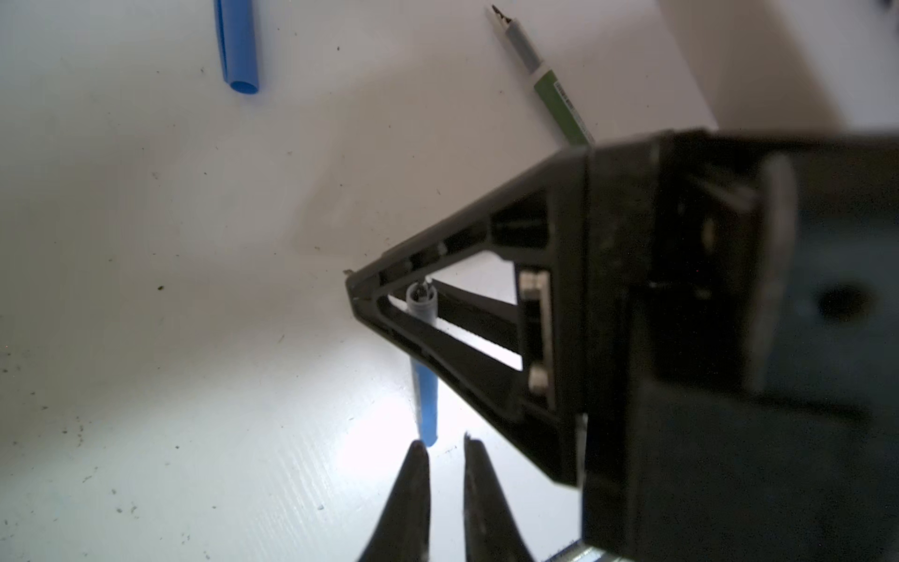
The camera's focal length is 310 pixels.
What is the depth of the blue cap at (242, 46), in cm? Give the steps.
Actual size: about 1.7 cm
Edges: (219, 48), (256, 45)
Apparent size = sqrt((256 - 219)^2 + (48 - 45)^2) = 37 px
Distance from the camera = focal length * actual size / apparent size = 310 * 1.7 / 37 = 14.2 cm
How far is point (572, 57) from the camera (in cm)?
18.5
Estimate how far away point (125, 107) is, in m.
0.153
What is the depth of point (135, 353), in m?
0.158
